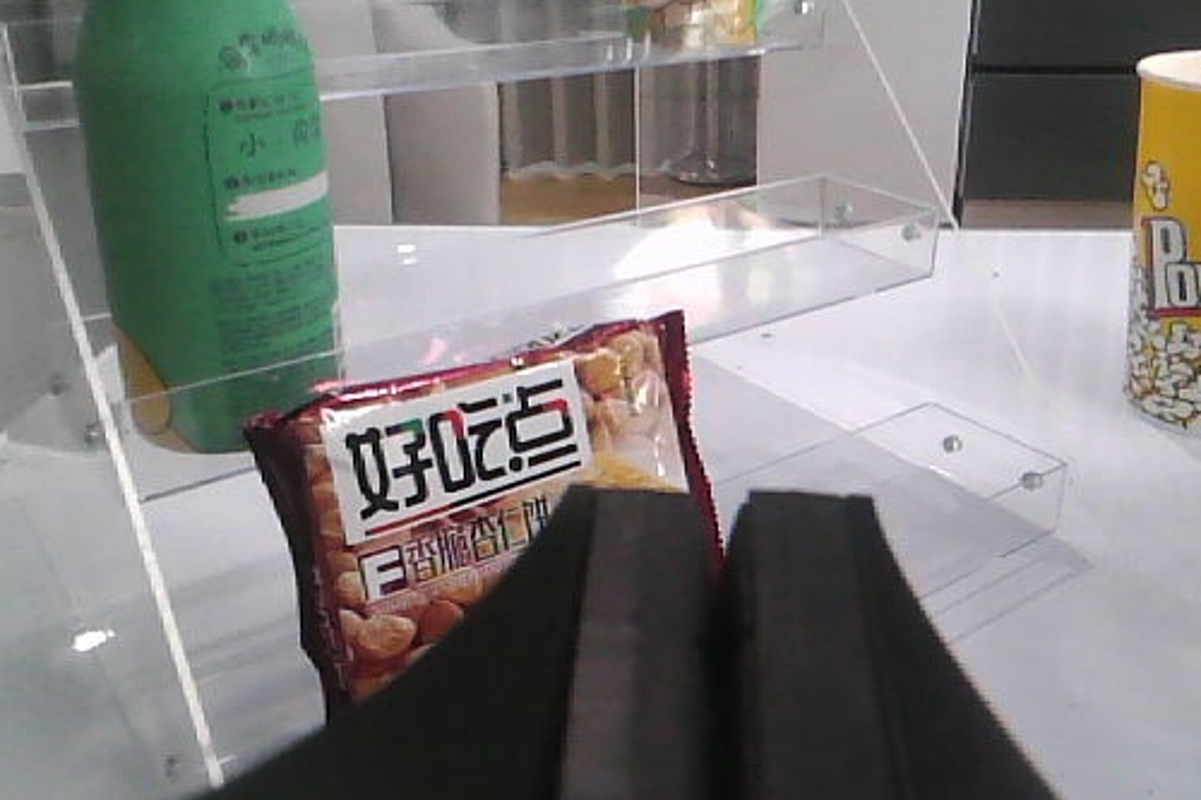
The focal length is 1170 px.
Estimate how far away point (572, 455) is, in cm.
36.7
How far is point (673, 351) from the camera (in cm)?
39.7
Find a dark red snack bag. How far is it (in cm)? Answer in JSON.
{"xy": [411, 486], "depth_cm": 33.6}
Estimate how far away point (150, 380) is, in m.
0.35
